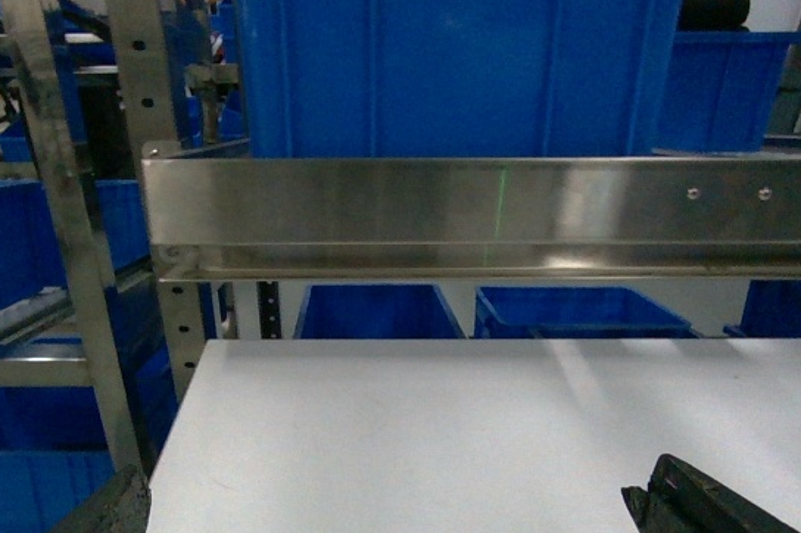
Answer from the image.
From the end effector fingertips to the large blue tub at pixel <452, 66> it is 435 millimeters.
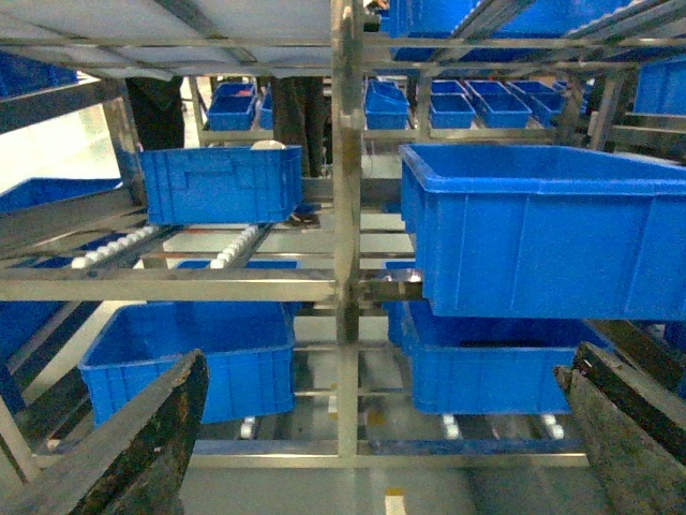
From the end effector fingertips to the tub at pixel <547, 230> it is 448 millimeters.
